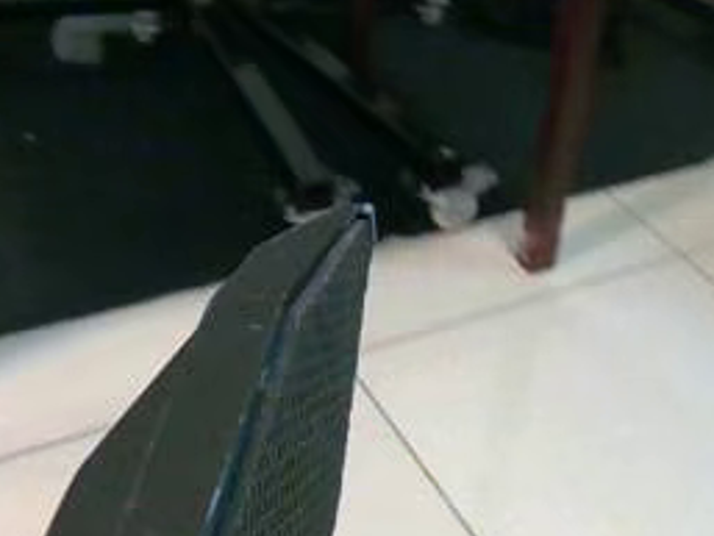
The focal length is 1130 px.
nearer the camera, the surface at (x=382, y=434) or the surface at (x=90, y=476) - the surface at (x=90, y=476)
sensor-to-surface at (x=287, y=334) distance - 8.9cm
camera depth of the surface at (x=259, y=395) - 8.4cm
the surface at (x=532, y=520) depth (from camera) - 109.0cm
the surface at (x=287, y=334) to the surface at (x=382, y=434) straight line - 109.5cm
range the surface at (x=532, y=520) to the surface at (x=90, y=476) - 104.7cm
